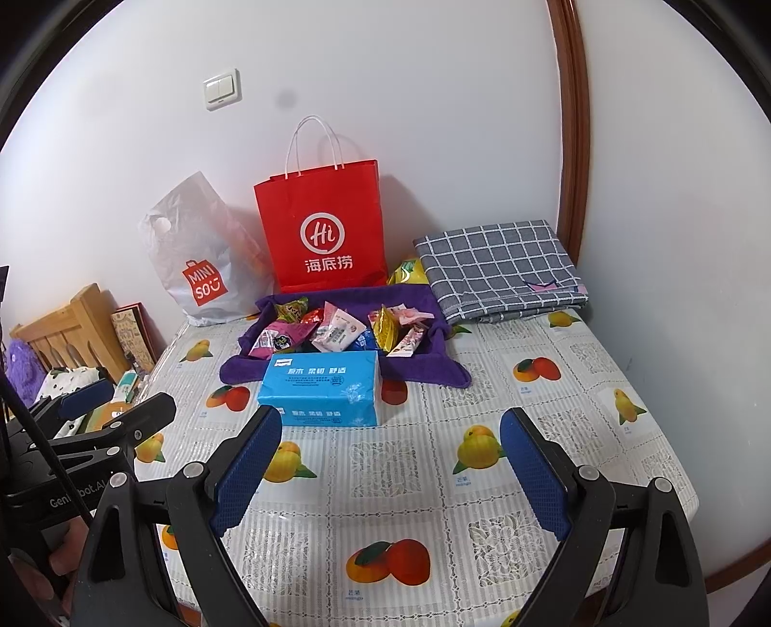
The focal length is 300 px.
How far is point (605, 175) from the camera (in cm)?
47.2
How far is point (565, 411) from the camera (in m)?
0.35
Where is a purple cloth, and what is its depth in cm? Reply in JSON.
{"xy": [424, 369], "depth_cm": 41.7}
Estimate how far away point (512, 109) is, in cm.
49.7
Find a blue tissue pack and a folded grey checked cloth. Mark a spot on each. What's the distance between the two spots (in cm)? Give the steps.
Blue tissue pack: at (321, 388), depth ≈ 35.1 cm
Folded grey checked cloth: at (501, 270), depth ≈ 58.5 cm
Difference in the image plane ≈ 37.2 cm
Depth difference = 58.5 − 35.1 = 23.4 cm
Total distance = √(difference in the image plane² + depth difference²) = √(37.2² + 23.4²) = 43.9 cm
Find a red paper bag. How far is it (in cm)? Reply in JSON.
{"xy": [323, 227], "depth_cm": 51.7}
